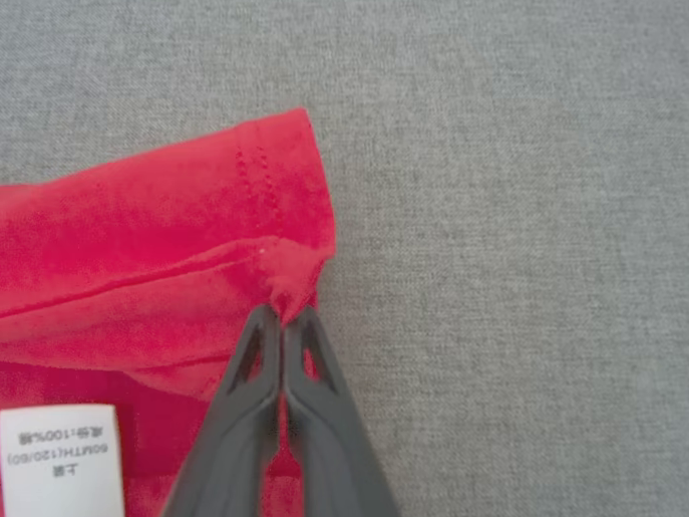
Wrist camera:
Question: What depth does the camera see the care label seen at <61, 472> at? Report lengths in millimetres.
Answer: 105 millimetres

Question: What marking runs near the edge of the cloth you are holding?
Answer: Two lines of stitching

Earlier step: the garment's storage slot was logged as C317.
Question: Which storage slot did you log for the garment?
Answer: The garment's storage slot was logged as C317.

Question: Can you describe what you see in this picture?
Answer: A dark gripper is pinching the edge of a red garment with a white printed label, over a grey fabric-like surface.

